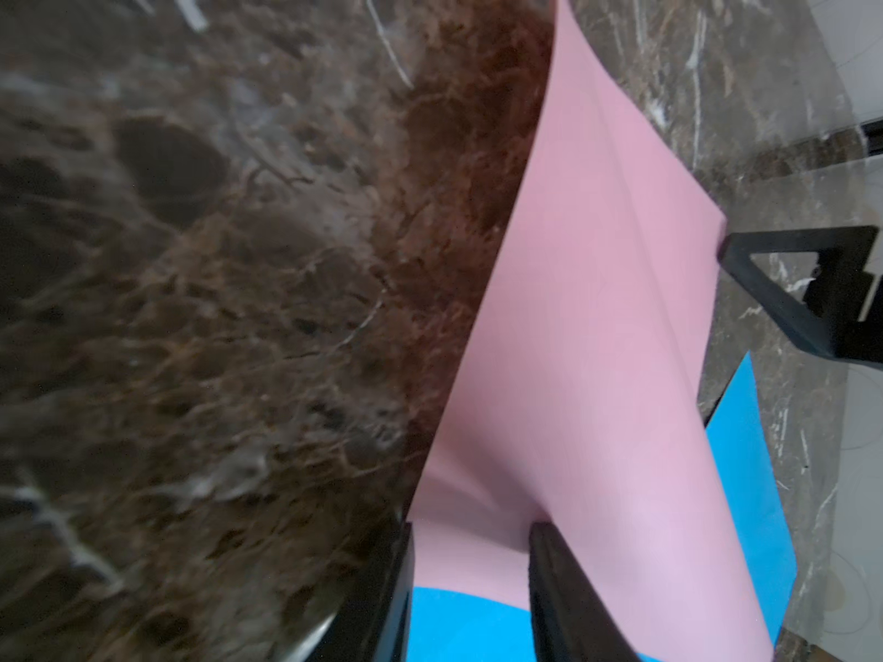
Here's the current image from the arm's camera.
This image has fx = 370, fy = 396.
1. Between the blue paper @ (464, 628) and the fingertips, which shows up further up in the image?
In the image, the fingertips appear further up.
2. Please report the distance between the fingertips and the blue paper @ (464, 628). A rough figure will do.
The blue paper @ (464, 628) is 4 cm away.
